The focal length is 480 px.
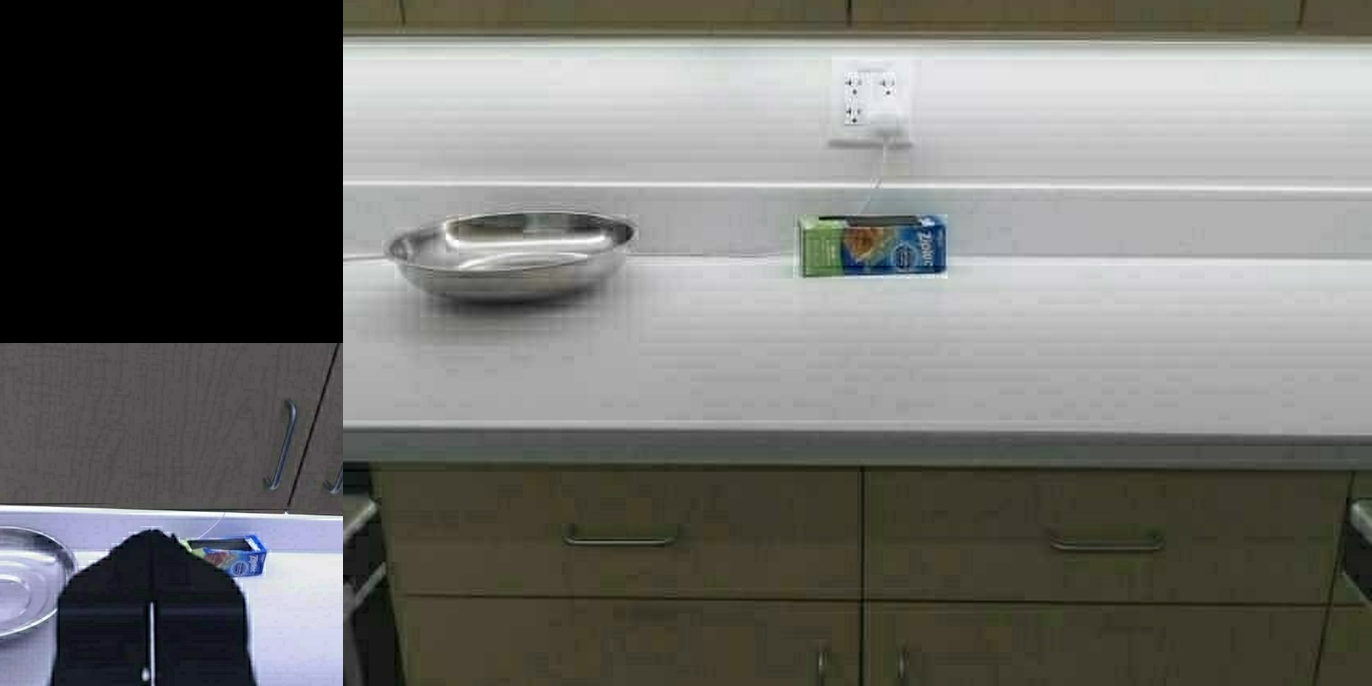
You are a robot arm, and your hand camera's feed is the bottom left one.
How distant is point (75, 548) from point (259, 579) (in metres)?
0.374

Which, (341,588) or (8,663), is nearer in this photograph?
(8,663)

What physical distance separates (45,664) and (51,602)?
12.0 cm

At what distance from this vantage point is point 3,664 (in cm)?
70.4

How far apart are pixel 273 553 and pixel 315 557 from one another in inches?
3.97

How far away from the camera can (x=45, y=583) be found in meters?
0.840

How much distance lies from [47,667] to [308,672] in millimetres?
419

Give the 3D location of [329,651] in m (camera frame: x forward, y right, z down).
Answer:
(0.822, 0.273, 0.239)

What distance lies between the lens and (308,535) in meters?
1.018

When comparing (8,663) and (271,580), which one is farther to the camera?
(271,580)

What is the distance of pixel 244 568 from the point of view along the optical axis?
37.15 inches

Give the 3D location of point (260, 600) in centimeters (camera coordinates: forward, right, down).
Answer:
(91.2, 17.1, 16.5)

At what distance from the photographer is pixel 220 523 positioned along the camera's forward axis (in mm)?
958

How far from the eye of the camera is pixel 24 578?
2.768 ft

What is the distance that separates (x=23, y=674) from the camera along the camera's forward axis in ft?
2.271

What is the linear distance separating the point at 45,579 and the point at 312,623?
0.496 metres

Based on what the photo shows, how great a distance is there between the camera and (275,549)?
3.353 feet

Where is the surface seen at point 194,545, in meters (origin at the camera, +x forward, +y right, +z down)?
(0.933, 0.045, 0.060)

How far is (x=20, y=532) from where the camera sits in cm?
87.0

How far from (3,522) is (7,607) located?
16.5 centimetres
